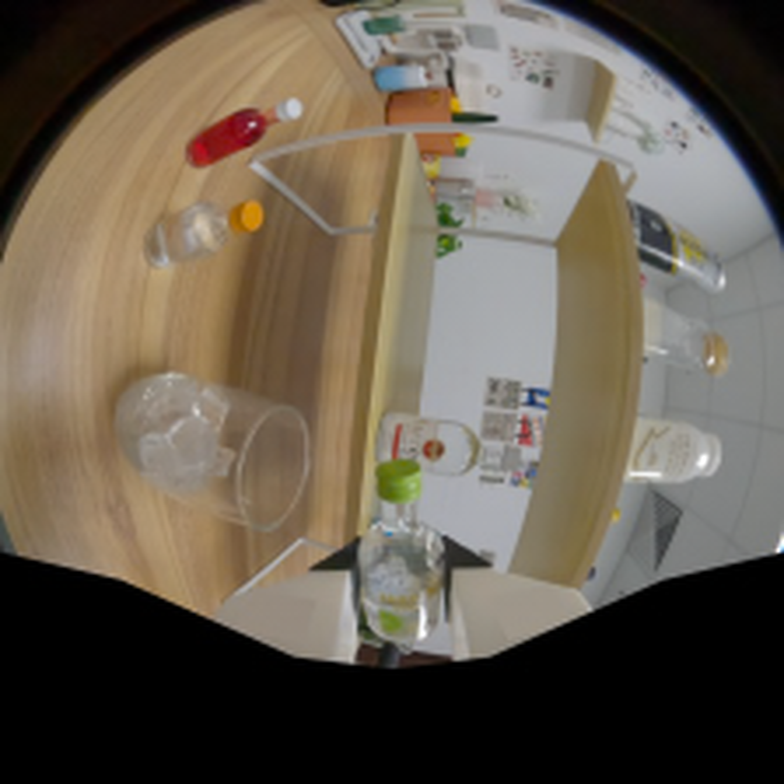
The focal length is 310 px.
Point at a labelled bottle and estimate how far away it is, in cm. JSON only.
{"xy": [435, 446], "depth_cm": 19.3}
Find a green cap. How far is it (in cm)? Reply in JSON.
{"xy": [397, 481], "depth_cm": 9.9}
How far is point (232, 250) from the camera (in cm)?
23.2
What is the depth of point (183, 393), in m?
0.130
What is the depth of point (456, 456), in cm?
19.2
